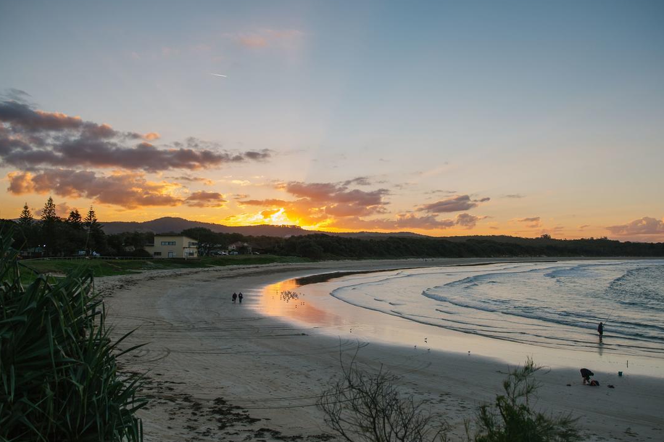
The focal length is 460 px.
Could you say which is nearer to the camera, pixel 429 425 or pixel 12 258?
pixel 12 258

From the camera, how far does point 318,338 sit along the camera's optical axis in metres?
19.1

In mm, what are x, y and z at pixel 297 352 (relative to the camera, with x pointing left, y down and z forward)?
(1213, 4650, 16235)

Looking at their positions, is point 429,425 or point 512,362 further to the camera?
point 512,362

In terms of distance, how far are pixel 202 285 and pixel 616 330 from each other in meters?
33.3

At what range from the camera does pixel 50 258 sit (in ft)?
174

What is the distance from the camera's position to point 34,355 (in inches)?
156

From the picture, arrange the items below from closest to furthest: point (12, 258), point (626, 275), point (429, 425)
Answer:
point (12, 258)
point (429, 425)
point (626, 275)

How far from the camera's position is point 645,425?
977 centimetres

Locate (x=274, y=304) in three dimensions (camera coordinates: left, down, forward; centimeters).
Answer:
(384, 568, 3125)

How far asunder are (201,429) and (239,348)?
8140 millimetres

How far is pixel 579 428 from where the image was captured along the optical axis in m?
9.22

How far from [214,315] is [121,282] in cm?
1994

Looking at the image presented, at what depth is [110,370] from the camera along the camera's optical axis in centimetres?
472

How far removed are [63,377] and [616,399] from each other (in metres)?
12.8

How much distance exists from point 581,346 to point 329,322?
1181cm

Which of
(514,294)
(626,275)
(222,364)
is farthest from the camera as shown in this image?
(626,275)

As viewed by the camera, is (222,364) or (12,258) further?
(222,364)

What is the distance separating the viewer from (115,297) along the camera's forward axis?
30246 mm

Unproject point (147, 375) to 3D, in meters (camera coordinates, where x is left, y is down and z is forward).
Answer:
(4.80, 4.03, 12.15)

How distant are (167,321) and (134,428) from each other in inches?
715

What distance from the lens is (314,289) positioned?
43661mm

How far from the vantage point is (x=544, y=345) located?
63.8ft
